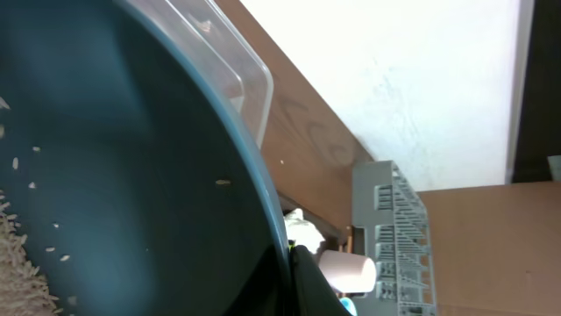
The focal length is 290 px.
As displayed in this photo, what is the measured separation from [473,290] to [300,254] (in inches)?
46.92

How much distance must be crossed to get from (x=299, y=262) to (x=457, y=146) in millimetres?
868

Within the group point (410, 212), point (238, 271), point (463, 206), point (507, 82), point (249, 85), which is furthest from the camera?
point (463, 206)

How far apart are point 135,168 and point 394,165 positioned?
69.8 centimetres

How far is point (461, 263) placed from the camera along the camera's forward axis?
1.021 m

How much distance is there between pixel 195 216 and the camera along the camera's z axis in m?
0.125

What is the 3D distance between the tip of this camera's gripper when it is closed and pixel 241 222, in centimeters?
2.7

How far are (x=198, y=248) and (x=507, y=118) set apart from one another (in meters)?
0.795

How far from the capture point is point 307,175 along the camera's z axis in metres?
0.547

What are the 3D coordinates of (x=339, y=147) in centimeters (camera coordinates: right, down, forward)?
(14.0, -2.7, 70.1)

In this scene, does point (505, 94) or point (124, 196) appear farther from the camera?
point (505, 94)

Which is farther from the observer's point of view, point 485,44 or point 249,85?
point 485,44

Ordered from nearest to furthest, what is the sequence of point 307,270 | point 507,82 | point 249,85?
1. point 307,270
2. point 249,85
3. point 507,82

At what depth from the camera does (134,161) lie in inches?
5.02

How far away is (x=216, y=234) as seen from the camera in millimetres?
123

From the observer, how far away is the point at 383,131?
2.459 feet

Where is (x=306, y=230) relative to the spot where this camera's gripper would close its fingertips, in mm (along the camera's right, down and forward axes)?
(38, 77, 348)

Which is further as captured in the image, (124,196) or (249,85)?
(249,85)

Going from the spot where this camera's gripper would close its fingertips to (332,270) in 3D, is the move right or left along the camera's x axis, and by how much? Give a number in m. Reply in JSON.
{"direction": "right", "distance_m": 0.090}

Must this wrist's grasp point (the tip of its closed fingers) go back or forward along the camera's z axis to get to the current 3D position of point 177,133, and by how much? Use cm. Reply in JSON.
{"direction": "forward", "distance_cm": 2.0}

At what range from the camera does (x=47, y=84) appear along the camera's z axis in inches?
4.69

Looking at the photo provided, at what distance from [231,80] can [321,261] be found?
37.5 cm

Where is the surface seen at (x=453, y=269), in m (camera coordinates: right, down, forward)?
(0.623, 0.401, 1.027)

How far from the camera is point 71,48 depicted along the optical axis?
111 mm

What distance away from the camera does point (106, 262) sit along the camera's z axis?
14.4 cm

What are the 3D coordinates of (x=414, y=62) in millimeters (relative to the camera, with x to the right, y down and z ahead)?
(244, -178, 526)
